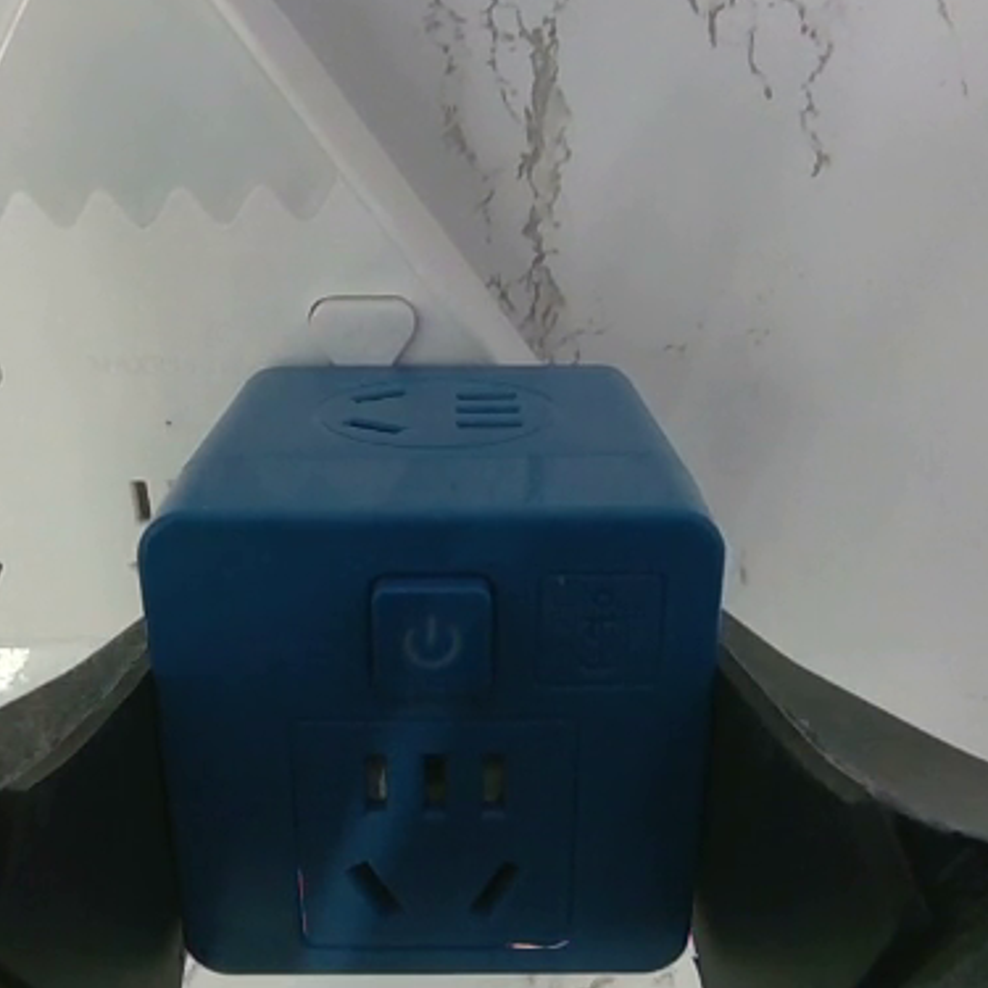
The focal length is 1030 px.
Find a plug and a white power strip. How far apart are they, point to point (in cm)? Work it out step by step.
Plug: pixel (430, 583), depth ≈ 10.3 cm
White power strip: pixel (167, 214), depth ≈ 16.3 cm
Offset across the image ≈ 6.7 cm
Depth offset = 16.3 − 10.3 = 6.0 cm
Total distance = √(offset across the image² + depth offset²) = √(6.7² + 6.0²) = 9.0 cm
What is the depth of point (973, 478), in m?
0.195
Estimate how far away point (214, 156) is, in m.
0.162
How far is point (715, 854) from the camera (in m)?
0.115
